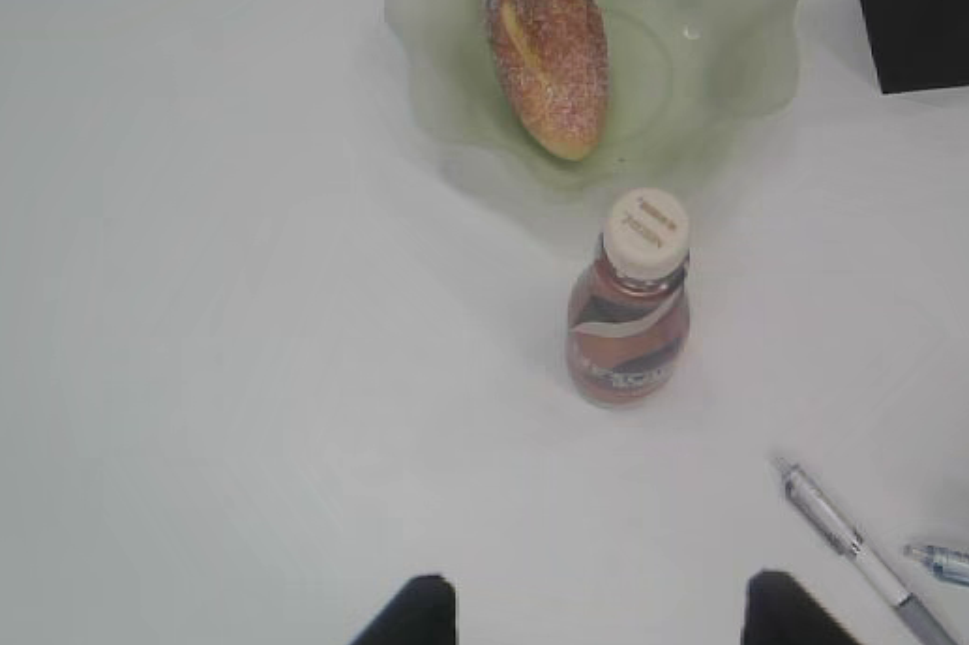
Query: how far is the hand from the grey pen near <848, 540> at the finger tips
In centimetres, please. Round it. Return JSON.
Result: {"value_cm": 37}
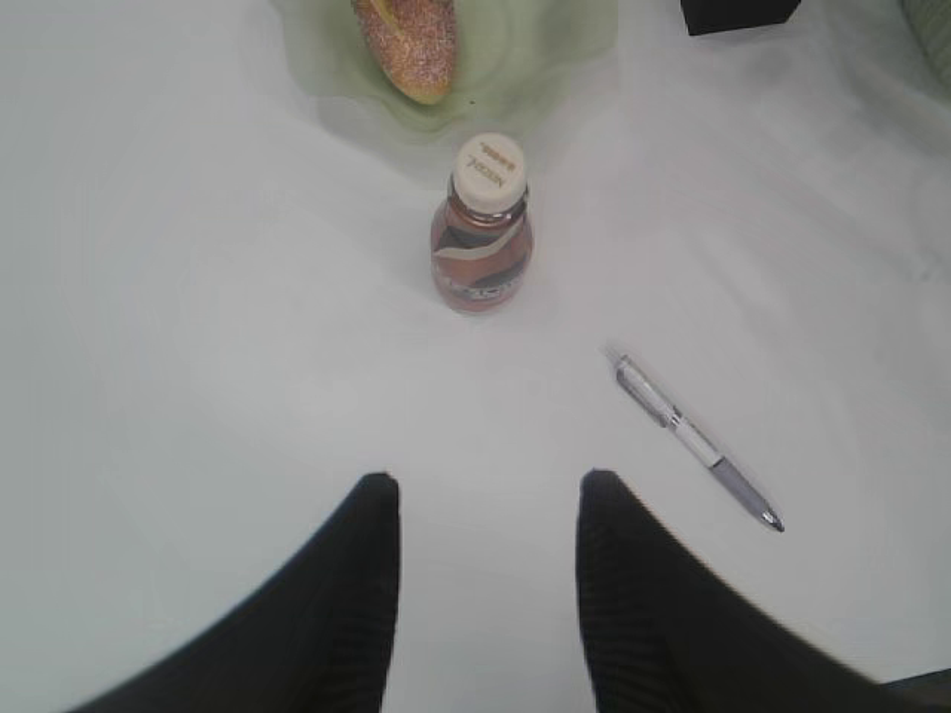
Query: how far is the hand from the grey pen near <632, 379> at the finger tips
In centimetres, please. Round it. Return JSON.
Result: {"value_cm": 35}
